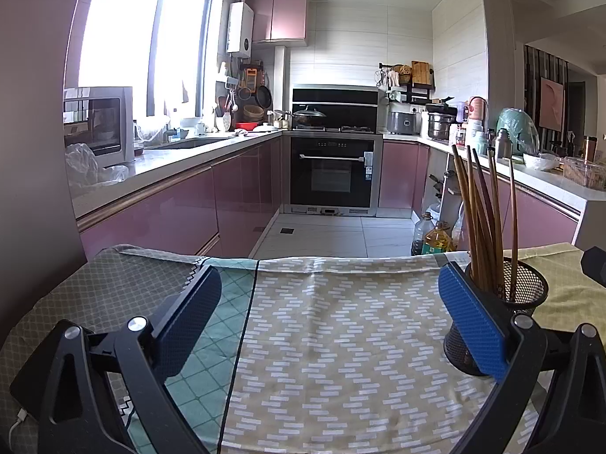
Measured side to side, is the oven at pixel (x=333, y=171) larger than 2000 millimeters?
Nope
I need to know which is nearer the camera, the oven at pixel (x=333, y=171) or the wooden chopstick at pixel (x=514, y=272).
The wooden chopstick
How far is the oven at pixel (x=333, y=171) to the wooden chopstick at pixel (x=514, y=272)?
223.5 centimeters
